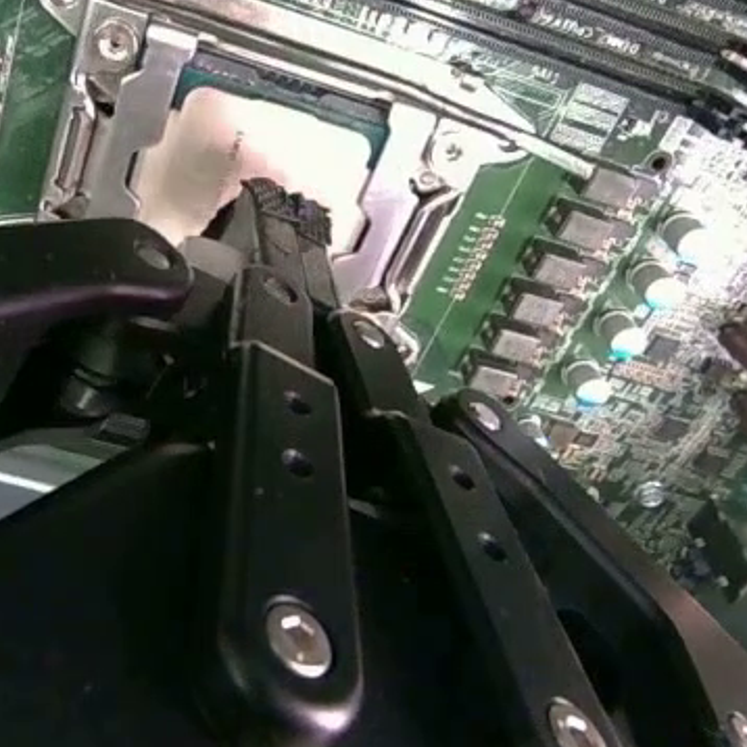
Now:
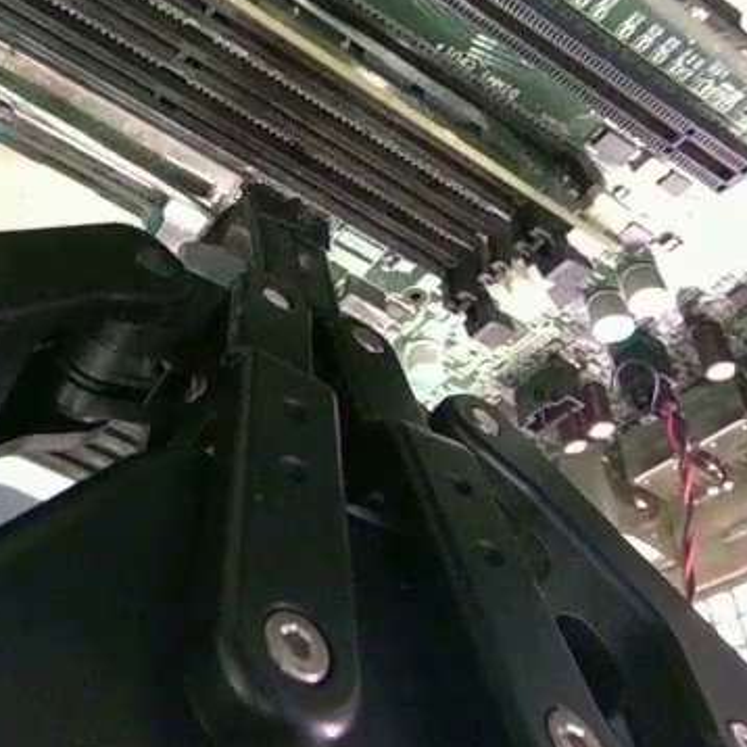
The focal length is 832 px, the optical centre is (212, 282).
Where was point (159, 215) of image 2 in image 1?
[385, 126]
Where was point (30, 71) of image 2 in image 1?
[227, 6]
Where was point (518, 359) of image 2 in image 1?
out of view
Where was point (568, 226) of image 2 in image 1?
out of view
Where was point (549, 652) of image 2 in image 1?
on the gripper
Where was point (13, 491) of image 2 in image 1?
hidden
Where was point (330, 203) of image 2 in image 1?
[558, 63]
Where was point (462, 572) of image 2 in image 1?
on the gripper
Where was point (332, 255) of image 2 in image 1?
[562, 138]
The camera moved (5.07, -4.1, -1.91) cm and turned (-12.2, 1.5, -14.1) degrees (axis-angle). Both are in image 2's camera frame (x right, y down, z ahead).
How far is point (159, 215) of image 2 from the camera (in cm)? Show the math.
In image 1: (385, 126)
Lens distortion: small
Without the rotation = (385, 126) rotated by (12.2, -1.5, 14.1) degrees = (429, -16)
Disparity in x = 429 - 159 = 270 px
Pixels from centre = 429 - 212 = 217 px
Depth = (focal length * move right - pixels from centre * move ahead) / disparity = (832 * 5.07 - 217 * (-1.91)) / 270 = (4218.24 - (-414.47)) / 270 = 4632.71 / 270 = 17.2 cm
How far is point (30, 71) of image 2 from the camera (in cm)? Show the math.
In image 1: (227, 6)
Lens distortion: small
Without the rotation = (227, 6) rotated by (12.2, -1.5, 14.1) degrees = (302, -196)
Disparity in x = 302 - 30 = 272 px
Pixels from centre = 302 - 212 = 90 px
Depth = (focal length * move right - pixels from centre * move ahead) / disparity = (832 * 5.07 - 90 * (-1.91)) / 272 = (4218.24 - (-171.9)) / 272 = 4390.14 / 272 = 16.1 cm
